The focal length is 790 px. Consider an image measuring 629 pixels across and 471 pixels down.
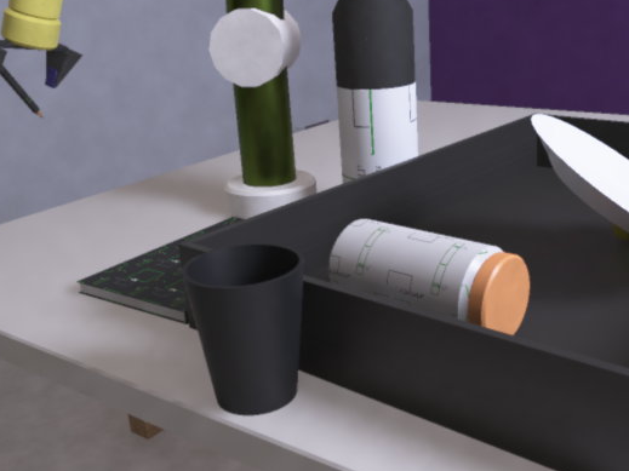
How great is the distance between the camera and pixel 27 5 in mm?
932

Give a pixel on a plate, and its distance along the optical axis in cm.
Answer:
(619, 188), 72.5 cm

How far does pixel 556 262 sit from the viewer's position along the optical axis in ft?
2.427

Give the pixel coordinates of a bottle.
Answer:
[373,65]

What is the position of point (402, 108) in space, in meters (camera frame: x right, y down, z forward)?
(0.095, -0.137, 0.844)

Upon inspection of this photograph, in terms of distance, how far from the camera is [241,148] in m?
0.945

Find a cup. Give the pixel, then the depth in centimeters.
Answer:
(249, 323), 50.7 centimeters

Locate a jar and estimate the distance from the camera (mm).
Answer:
(433, 273), 584 mm

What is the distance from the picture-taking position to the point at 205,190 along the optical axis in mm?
1078

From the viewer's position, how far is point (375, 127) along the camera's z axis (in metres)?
0.843

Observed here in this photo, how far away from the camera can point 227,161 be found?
1226 mm

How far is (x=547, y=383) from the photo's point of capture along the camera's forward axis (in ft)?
1.441

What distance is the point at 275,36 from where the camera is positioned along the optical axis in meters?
0.866

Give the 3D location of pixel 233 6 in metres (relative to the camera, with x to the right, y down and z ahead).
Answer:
(-0.090, -0.255, 0.882)
